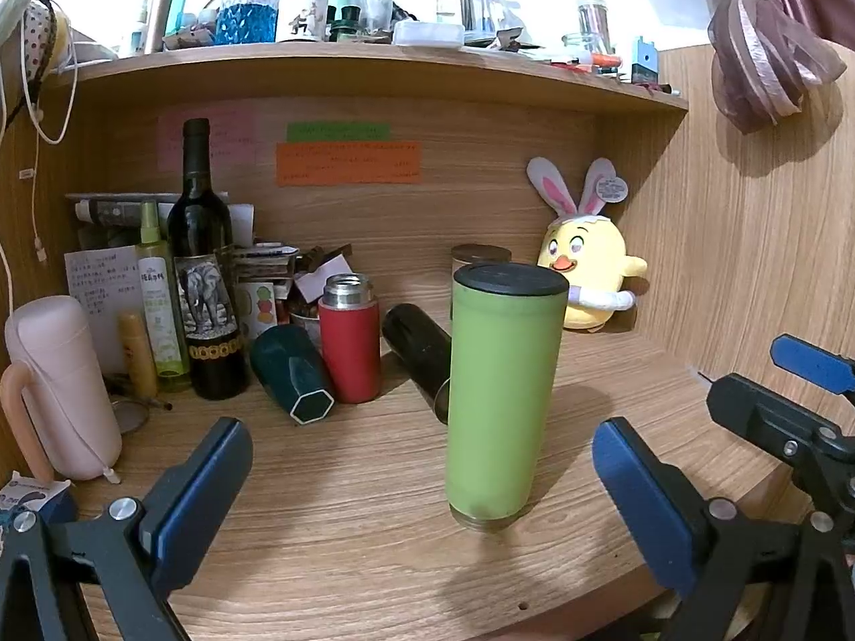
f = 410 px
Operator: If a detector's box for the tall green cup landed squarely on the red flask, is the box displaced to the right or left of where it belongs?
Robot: left
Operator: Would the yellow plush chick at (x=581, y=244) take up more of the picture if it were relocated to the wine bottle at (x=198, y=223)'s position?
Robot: yes
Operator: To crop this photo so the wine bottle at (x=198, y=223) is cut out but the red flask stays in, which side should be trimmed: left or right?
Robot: left
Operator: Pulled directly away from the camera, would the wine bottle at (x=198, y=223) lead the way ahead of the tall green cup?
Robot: yes
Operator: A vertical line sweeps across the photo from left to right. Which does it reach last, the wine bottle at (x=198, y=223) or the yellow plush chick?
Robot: the yellow plush chick
